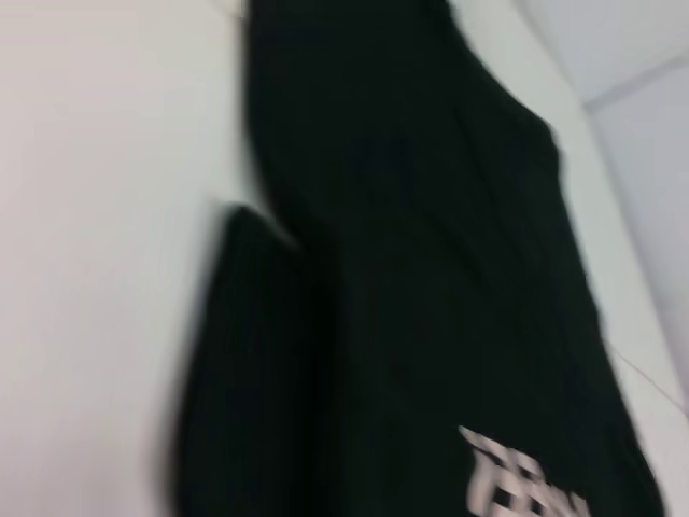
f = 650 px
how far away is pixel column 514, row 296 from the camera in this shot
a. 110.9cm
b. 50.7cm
b
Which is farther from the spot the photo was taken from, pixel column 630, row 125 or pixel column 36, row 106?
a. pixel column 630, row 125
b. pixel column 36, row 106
a
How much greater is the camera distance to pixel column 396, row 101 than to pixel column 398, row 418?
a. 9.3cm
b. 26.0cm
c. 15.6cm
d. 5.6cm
c
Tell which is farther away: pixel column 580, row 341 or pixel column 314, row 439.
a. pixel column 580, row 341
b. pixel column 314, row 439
a
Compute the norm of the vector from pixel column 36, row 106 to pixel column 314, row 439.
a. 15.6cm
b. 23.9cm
a
